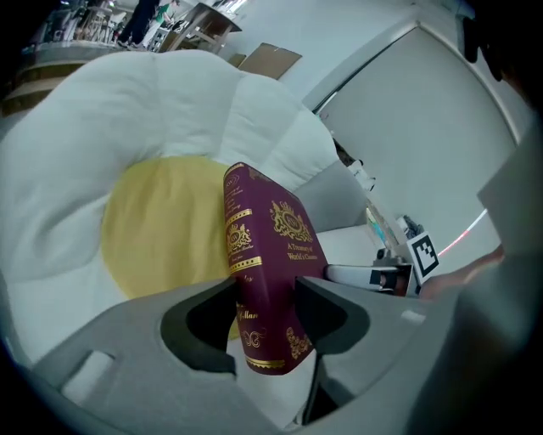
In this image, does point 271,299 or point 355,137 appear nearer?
point 271,299

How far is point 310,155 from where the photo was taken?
400 millimetres

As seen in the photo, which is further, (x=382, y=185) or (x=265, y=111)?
(x=382, y=185)

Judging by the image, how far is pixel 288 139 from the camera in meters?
0.391

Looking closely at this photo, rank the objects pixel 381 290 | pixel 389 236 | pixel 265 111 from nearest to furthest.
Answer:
pixel 381 290, pixel 265 111, pixel 389 236

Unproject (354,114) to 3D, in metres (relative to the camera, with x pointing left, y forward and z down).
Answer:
(-0.717, 0.834, -0.901)

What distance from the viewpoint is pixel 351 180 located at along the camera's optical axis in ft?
1.372

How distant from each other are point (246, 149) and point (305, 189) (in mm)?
220

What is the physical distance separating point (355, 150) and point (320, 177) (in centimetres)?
87.8

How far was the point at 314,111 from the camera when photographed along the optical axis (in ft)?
3.217

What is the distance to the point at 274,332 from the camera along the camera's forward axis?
3.08 inches

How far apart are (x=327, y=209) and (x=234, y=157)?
320 millimetres

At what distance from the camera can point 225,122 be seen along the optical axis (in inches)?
11.56

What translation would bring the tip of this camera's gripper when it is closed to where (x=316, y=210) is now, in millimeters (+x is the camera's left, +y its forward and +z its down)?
(-125, 271, -73)

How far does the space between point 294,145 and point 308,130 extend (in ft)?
0.292

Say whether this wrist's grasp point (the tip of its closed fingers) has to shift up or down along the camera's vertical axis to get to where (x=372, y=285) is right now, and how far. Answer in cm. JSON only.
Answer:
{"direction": "down", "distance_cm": 3.7}

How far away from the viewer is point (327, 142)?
1.362 ft

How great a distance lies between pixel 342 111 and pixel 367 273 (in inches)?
53.72

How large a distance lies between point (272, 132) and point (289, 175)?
15.1cm

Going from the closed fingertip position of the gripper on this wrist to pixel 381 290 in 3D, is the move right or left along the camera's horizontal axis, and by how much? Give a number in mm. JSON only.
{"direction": "right", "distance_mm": 141}

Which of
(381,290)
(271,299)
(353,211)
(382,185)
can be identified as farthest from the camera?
(382,185)

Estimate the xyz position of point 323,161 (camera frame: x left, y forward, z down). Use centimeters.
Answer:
(-17.7, 40.6, -19.3)

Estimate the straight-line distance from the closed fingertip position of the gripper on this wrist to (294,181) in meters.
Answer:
0.337

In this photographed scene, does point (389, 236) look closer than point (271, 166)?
No

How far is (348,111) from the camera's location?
854 mm

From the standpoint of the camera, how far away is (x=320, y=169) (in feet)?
1.321

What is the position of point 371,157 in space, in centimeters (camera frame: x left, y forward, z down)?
(-82.6, 86.4, -49.6)
